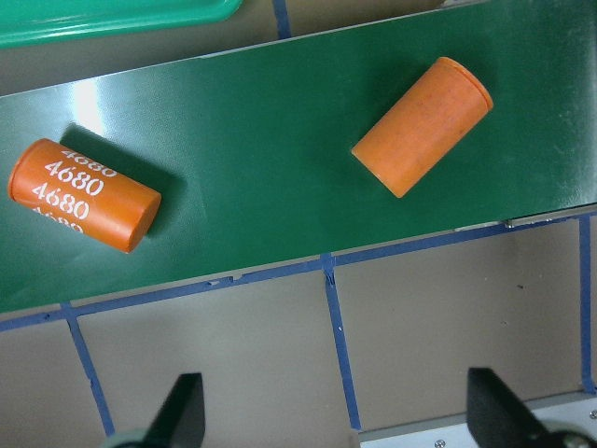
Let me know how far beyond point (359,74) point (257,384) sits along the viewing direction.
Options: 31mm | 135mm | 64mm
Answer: 135mm
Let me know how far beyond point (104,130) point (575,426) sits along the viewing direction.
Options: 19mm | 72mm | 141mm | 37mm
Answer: 141mm
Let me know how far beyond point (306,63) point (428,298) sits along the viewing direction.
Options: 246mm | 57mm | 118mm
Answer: 118mm
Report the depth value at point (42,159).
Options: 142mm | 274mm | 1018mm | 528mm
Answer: 274mm
